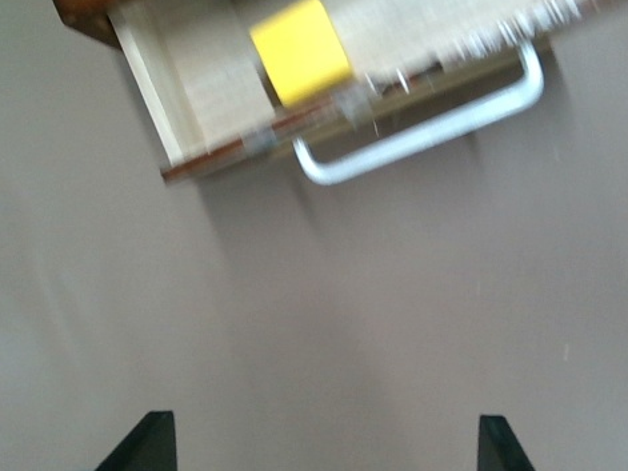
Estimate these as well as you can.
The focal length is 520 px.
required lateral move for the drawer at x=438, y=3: Right.
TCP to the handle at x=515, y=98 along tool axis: 14.5 centimeters.
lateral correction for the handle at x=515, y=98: Right by 9.7 centimeters.
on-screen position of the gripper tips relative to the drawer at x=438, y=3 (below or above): Below.
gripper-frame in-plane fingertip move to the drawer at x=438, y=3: Right by 6.2 centimeters / up by 19.9 centimeters.
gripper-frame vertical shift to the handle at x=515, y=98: Up by 12.5 centimeters.
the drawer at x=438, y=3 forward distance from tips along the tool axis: 21.4 centimeters.
